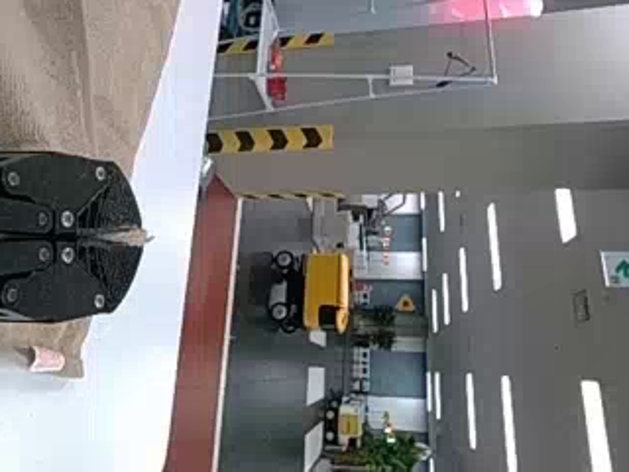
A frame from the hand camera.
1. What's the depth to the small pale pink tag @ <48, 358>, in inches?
Estimated at 11.6 inches.
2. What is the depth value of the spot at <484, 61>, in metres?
Roughly 2.252 metres from the viewpoint.
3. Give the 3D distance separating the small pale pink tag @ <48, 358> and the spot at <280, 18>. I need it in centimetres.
Best guess: 262.8 centimetres.
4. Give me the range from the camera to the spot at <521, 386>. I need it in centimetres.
Somewhere near 522.7 centimetres.
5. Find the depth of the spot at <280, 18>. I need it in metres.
2.526 metres.
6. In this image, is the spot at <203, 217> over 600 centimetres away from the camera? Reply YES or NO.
NO
